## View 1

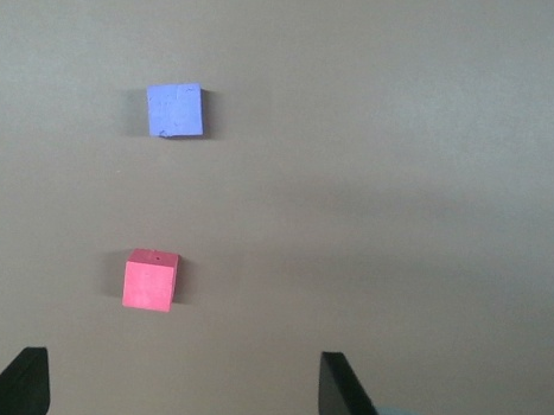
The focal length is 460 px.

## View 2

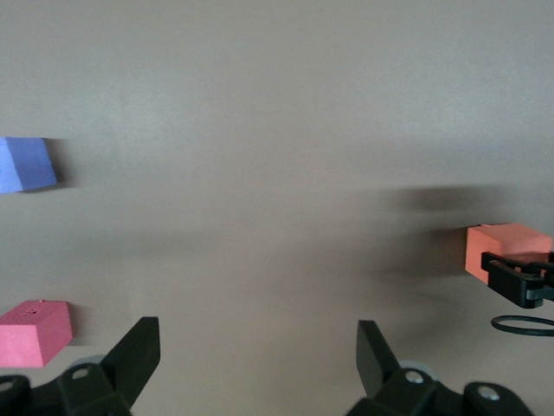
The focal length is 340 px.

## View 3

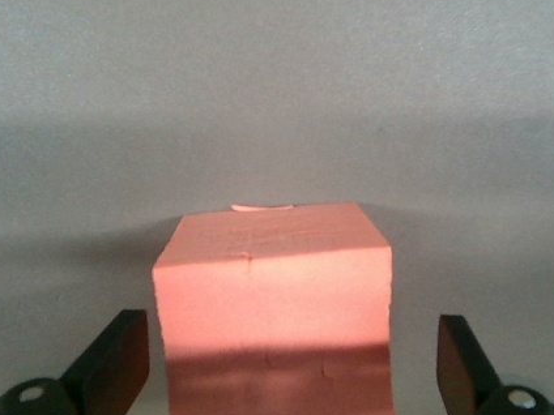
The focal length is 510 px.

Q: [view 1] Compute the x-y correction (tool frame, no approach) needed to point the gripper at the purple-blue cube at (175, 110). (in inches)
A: Roughly 1.4 inches to the left and 5.4 inches up.
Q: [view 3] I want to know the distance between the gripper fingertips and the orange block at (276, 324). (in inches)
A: About 1.7 inches straight-line.
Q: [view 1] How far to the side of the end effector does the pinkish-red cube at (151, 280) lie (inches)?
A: Approximately 2.7 inches to the left.
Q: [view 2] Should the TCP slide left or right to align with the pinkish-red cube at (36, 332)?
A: From what I can see, left.
